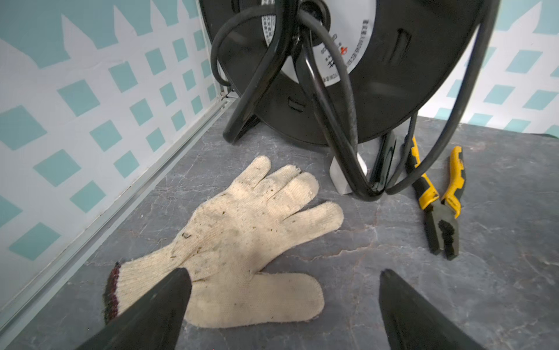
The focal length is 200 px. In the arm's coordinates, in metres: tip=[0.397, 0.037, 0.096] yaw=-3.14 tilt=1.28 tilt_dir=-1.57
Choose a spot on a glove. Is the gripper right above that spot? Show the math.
Glove: pixel (241, 230)
Where the gripper would land: (278, 320)
Offset right in the image ≈ -0.038 m
Offset up in the image ≈ 0.070 m
Image right, in the arm's axes = (cos(yaw), sin(yaw)) = (cos(-3.14), sin(-3.14)) = (-1.000, -0.002)
Image up, in the arm's axes = (-sin(yaw), cos(yaw)) = (0.002, -1.000)
Move = offset right · image right + offset up · image up = -0.038 · (-1.000, -0.002) + 0.070 · (0.002, -1.000) = (0.038, -0.070) m
Target = tip + move = (0.397, 0.037) + (0.038, -0.070) = (0.435, -0.033) m
Length of the move = √(0.038² + (-0.070)²) = 0.080 m
Lined up (within 0.02 m)? 0.080 ≥ 0.02, so no
